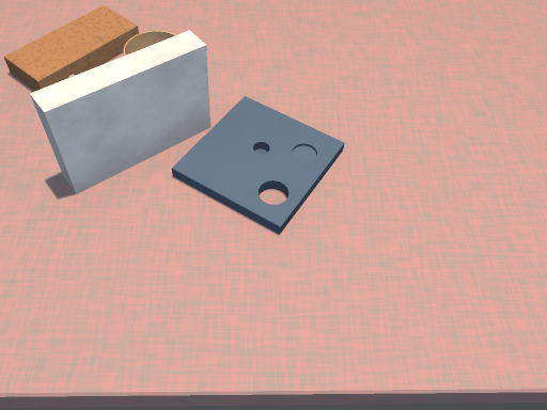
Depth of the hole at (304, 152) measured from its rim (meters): 0.003 metres
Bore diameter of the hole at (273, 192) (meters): 0.028 metres
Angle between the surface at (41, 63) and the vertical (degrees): 90°
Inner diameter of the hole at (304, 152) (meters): 0.024 metres
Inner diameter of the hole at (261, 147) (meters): 0.016 metres
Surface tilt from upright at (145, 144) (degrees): 0°
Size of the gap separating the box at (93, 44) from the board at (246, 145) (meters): 0.160 metres
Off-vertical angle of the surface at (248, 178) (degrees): 90°
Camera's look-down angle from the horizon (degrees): 53°
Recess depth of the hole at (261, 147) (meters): 0.010 metres
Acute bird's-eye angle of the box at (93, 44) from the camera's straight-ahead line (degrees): 35°
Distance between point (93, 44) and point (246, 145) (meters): 0.217 metres
